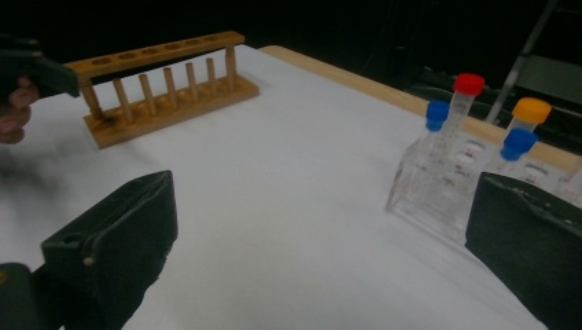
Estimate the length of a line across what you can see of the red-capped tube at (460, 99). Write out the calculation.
Real size ≈ 5.6 cm
Edge pixels: (442, 134), (474, 74)
Apparent size = √((474 - 442)² + (134 - 74)²) = 68 px
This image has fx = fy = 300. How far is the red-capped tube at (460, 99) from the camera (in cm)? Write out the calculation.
Distance = focal length · real size / apparent size = 300 · 5.6 / 68 = 24.7 cm
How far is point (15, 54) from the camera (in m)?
0.262
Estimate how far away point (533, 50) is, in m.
1.341
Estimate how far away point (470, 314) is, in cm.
22.2
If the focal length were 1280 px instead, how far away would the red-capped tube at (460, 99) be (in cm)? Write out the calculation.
Distance = focal length · real size / apparent size = 1280 · 5.6 / 68 = 105.4 cm
